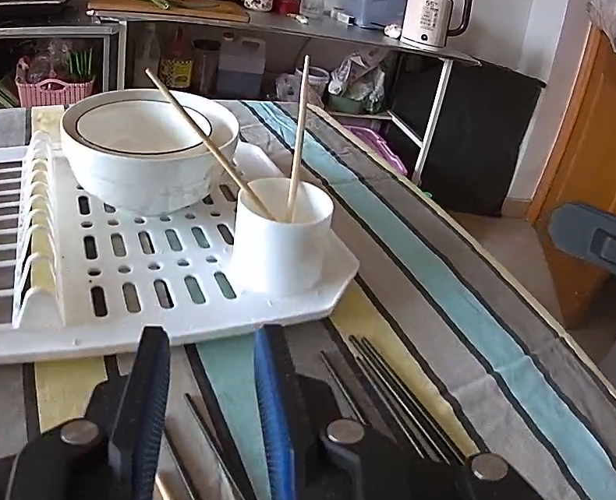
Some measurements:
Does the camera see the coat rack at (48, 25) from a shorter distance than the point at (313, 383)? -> I don't see any coat rack in this image.
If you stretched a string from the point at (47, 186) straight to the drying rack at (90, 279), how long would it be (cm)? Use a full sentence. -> A straight line from the point at (47, 186) to the drying rack at (90, 279) would be 11.8 centimeters long.
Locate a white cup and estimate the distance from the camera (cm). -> (284, 236), 31.1 centimeters
